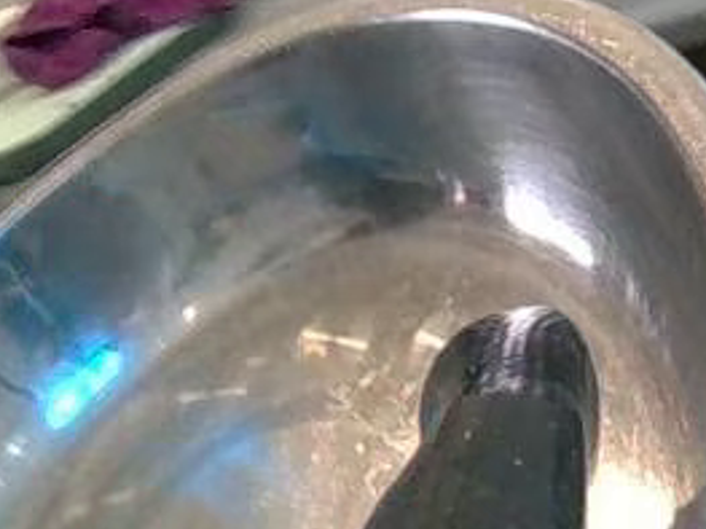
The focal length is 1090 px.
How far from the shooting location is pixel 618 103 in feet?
0.39

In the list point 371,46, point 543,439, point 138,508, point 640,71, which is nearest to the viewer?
point 543,439

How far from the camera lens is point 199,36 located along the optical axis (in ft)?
3.06

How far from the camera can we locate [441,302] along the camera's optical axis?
0.16 m

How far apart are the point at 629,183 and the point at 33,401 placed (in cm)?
12.0

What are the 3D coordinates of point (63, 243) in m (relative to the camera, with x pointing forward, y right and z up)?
(0.196, -0.048, 0.003)

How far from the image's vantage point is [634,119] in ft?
0.38

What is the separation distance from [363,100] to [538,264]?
3.9 cm

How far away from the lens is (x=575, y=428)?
7.7 cm

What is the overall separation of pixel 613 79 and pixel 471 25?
0.03m

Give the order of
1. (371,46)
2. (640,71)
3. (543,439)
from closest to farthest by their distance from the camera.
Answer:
(543,439)
(640,71)
(371,46)

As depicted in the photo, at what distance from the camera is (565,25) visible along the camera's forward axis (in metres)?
0.13

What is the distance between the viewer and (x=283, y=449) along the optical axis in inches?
6.74

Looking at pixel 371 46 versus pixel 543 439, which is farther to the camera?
pixel 371 46

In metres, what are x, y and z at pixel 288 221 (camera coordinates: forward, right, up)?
(0.188, -0.010, 0.007)

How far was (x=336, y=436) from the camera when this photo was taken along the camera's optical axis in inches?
6.48

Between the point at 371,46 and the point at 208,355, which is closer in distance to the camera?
the point at 371,46

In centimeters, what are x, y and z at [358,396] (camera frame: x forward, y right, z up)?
(16.6, 0.1, -2.0)

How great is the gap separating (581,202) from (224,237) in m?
0.07

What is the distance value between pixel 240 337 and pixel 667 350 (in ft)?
0.29

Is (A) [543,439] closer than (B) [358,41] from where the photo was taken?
Yes

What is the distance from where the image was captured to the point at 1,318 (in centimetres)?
19.8

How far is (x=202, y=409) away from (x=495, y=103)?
0.07 m
